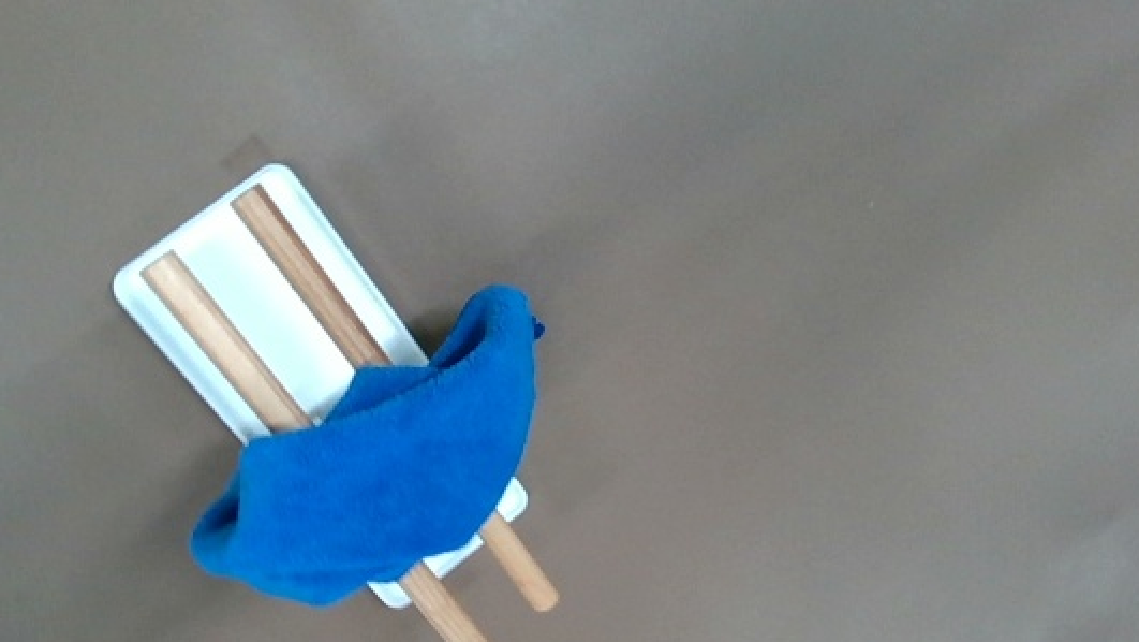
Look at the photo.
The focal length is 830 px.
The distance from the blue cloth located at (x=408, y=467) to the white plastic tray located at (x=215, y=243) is 7 inches.
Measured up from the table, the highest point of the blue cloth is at 6 inches.
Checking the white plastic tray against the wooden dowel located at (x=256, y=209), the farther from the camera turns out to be the white plastic tray.
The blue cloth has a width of 3 inches.
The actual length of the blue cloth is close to 6 inches.
